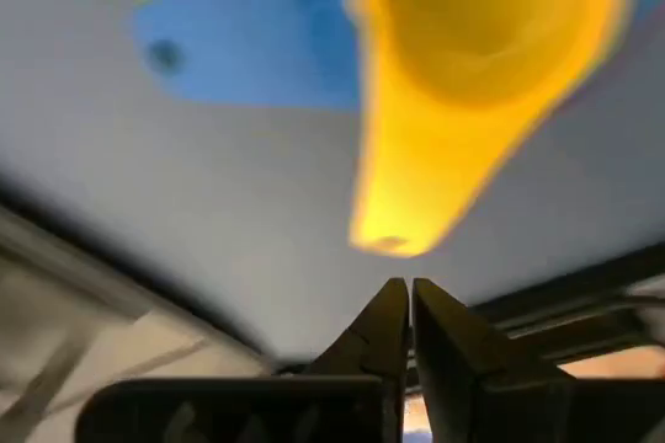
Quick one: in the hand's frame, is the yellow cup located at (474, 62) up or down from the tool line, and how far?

Up 6.0 centimetres

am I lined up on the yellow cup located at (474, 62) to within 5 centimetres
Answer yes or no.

No

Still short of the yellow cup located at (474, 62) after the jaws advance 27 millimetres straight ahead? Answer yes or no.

No

